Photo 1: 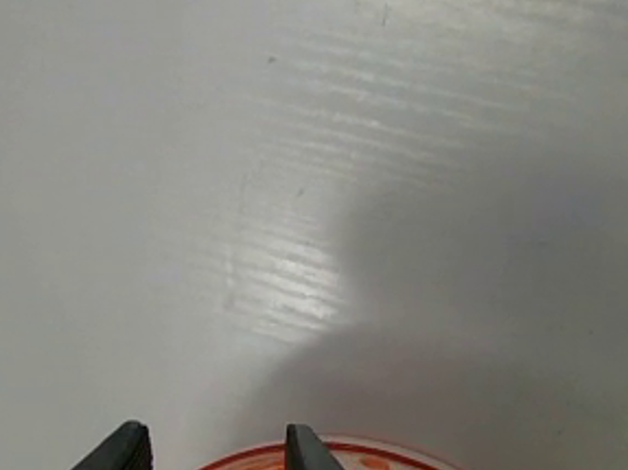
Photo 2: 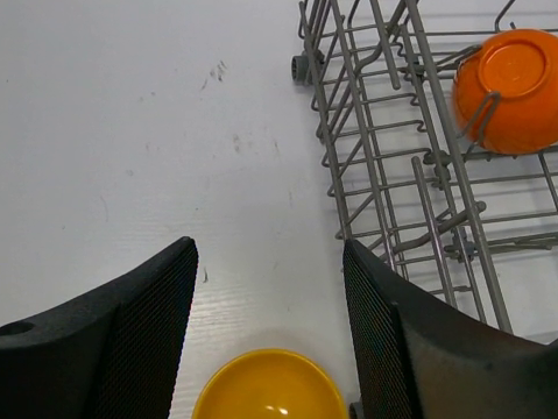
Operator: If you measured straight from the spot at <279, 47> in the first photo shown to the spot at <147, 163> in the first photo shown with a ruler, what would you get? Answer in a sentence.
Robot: They're about 4.8 cm apart.
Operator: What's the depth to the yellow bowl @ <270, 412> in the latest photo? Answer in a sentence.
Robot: The depth is 36.2 cm.
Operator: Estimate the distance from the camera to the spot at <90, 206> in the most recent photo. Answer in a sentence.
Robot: The spot at <90, 206> in the most recent photo sits about 41.3 cm away.
